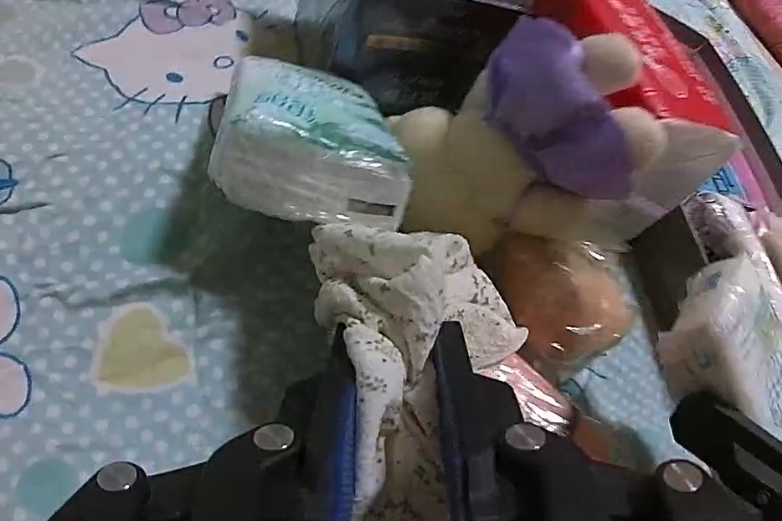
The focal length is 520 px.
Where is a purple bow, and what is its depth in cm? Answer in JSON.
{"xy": [543, 102], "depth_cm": 14.3}
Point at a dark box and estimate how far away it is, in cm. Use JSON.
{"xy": [404, 7], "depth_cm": 17.5}
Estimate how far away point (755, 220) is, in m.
0.256
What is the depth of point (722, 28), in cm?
54.9
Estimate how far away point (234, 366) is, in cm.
14.0
